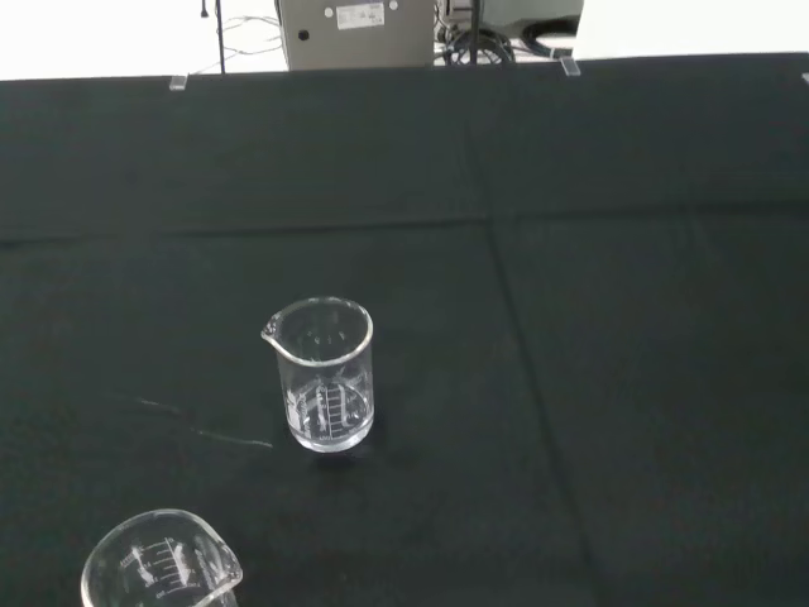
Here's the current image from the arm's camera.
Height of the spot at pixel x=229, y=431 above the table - 0.0 inches.
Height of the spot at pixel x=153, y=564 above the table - 2.5 inches.
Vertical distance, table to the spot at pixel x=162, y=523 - 3.6 inches.
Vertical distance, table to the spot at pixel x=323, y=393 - 2.6 inches.
